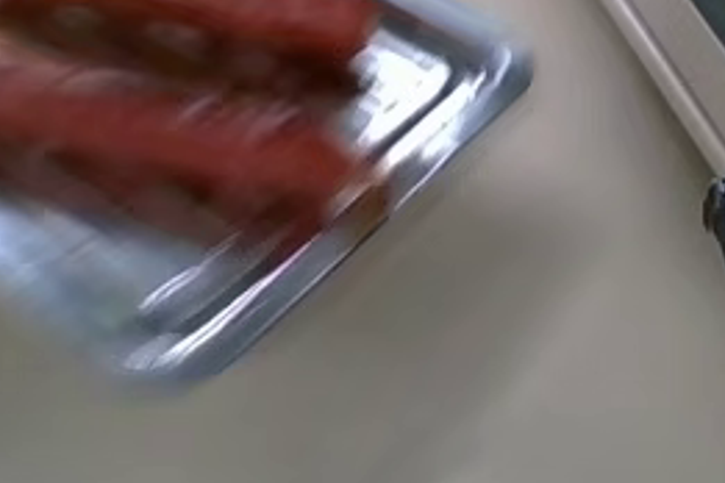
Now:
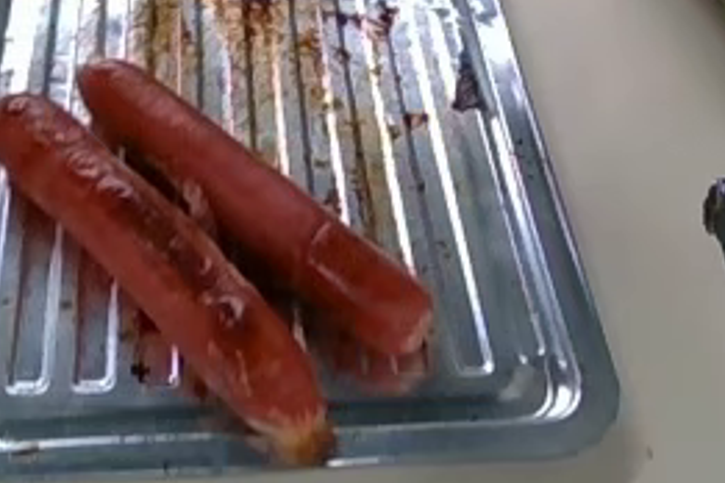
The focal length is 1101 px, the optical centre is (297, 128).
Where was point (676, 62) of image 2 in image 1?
[650, 210]
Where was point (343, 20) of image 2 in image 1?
hidden
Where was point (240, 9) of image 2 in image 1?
hidden
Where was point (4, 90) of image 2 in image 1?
out of view
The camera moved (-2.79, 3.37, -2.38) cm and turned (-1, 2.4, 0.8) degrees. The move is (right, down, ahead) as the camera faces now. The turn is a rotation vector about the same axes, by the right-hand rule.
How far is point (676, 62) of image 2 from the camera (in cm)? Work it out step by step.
Same point in image 1: (650, 210)
Lens distortion: small
With the camera's turn undone = (650, 210) rotated by (1, -2.4, -0.8) degrees = (600, 185)
Shift in y = 185 - 62 = 123 px
Pixels from centre = 185 - 128 = 57 px
Depth = (focal length * move down - pixels from centre * move ahead) / shift = (1101 * 3.37 - 57 * (-2.38)) / 123 = (3710.37 - (-135.66)) / 123 = 3846.03 / 123 = 31.3 cm
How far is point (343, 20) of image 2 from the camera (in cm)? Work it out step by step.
Same point in image 1: hidden, so can't triangulate
Depth: about 31.1 cm
